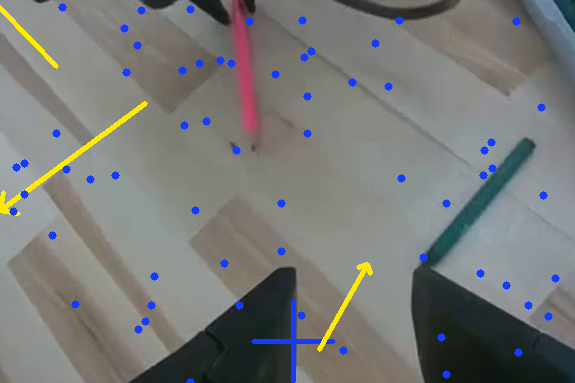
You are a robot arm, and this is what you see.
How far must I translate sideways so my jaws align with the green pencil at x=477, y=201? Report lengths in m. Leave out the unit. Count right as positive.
0.075
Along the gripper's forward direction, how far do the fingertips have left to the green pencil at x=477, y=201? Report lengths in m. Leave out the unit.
0.143
